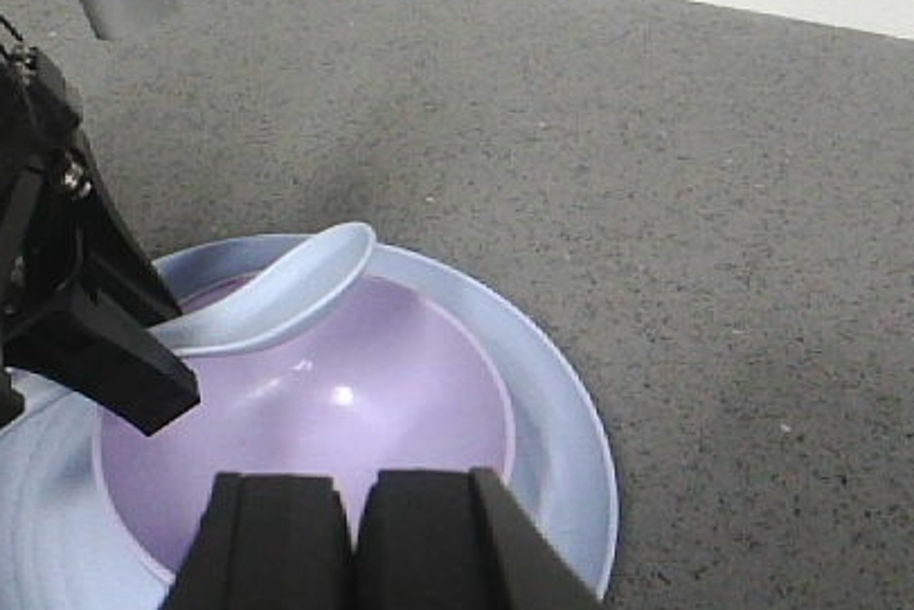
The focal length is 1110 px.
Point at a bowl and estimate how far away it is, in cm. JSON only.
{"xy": [386, 383], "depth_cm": 40.6}
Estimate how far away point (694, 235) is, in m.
0.50
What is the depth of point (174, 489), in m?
0.37
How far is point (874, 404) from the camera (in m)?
0.44
